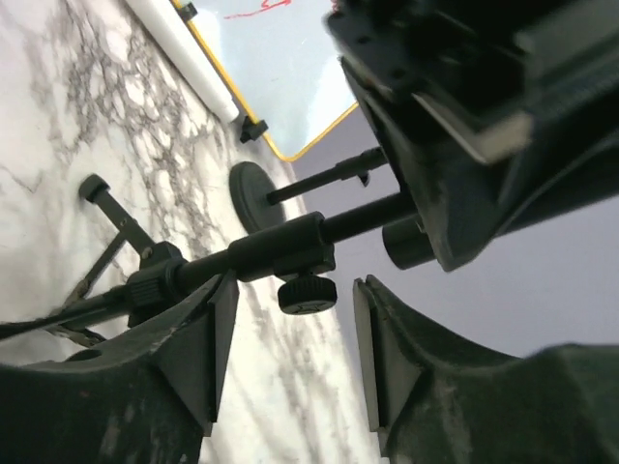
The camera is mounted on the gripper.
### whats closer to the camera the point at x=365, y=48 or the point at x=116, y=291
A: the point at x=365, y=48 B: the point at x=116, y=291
A: the point at x=365, y=48

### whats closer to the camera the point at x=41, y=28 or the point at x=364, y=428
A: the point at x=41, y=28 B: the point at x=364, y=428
A: the point at x=41, y=28

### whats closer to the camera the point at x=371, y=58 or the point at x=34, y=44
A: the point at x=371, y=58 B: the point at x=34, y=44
A: the point at x=371, y=58

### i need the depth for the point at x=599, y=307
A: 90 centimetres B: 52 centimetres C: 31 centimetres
B: 52 centimetres

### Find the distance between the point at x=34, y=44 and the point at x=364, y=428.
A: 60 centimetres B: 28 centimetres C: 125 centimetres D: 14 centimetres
A: 60 centimetres

